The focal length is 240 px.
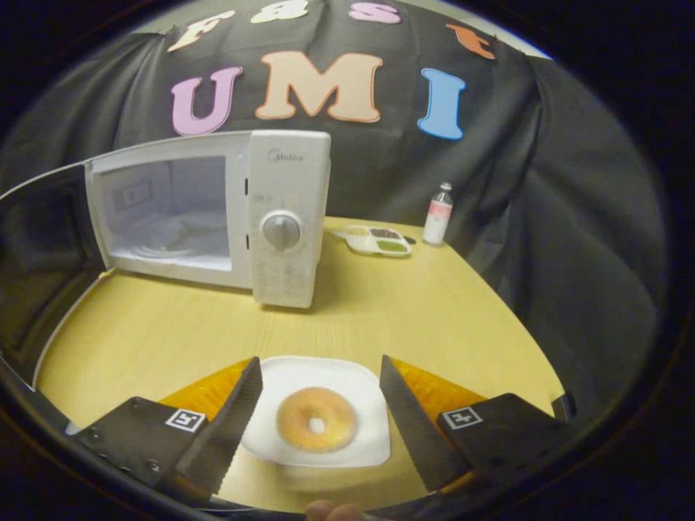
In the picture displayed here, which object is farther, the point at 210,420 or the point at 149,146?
the point at 149,146

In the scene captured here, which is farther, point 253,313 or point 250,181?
point 253,313

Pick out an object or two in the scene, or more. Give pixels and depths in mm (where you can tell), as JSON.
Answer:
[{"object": "white microwave", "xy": [218, 213]}, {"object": "ring-shaped bun", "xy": [316, 420]}, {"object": "wooden table", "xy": [161, 325], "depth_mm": 230}, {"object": "white plate", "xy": [334, 449]}]

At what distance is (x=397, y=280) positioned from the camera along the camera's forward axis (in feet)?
1.450

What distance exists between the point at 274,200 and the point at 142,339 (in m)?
0.272

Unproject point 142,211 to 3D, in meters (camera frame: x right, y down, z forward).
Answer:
(-0.383, -0.111, 0.304)

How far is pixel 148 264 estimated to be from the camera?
0.968 feet

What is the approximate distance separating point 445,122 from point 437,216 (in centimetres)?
36.4

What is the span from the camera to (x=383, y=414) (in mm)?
183

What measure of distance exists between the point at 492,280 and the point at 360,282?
762mm

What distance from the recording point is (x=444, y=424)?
64 mm

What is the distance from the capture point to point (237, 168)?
0.768 ft

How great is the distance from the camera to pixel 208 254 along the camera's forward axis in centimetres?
33.4

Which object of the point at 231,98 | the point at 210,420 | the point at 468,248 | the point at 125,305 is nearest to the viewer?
the point at 210,420

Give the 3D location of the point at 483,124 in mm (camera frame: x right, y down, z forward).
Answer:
(482, -515, 551)

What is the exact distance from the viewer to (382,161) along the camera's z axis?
2.112 feet

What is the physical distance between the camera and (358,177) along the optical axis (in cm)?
66.8

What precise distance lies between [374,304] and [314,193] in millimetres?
221
